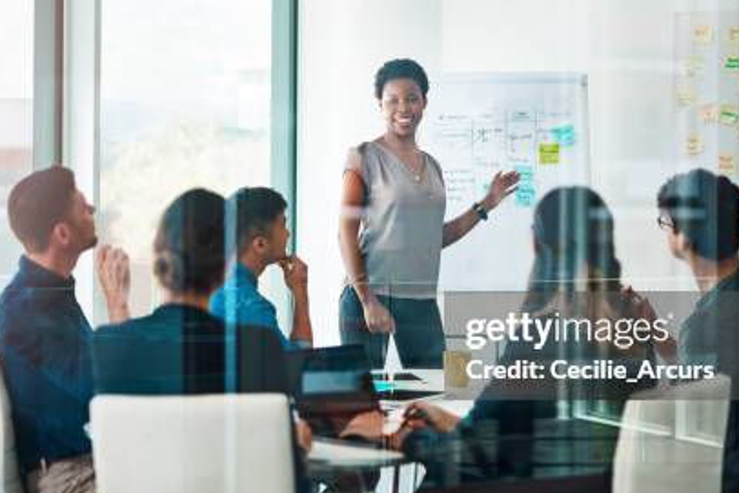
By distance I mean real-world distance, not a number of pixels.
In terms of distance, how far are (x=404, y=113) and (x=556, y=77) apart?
38 centimetres

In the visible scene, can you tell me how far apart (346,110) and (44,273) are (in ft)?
2.82

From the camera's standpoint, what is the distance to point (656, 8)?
9.85 feet

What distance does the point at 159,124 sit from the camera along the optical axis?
3.20 m

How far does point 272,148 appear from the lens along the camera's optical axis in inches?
125

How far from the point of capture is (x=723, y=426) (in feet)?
9.47

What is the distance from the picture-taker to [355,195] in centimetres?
316

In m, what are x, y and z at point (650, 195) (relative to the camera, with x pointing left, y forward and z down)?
(-0.65, 2.96, -0.12)

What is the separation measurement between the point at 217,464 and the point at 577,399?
0.83 m

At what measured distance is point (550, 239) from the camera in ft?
9.63

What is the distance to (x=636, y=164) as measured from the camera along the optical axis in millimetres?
2986

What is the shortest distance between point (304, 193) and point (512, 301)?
59cm

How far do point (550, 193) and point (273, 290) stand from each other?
2.30 feet

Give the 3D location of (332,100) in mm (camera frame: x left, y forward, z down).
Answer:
(92, 3158, -360)

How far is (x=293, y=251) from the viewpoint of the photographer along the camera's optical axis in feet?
10.3

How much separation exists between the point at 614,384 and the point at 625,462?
172mm

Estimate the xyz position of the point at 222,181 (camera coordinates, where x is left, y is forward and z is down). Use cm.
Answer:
(36, 316, -16)

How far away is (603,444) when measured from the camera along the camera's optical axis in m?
2.86
